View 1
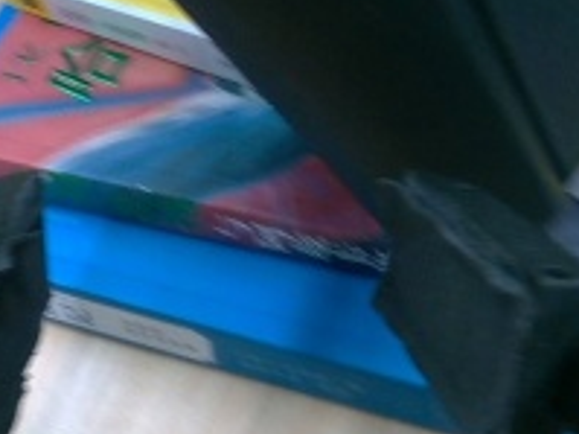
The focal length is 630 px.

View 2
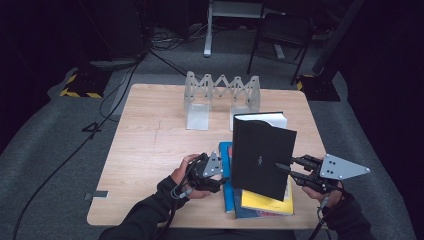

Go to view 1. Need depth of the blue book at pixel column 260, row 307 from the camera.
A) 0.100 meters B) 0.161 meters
B

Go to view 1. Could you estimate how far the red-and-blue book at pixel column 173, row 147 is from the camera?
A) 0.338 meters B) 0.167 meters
B

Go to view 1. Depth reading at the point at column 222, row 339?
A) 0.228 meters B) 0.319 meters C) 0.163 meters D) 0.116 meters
C

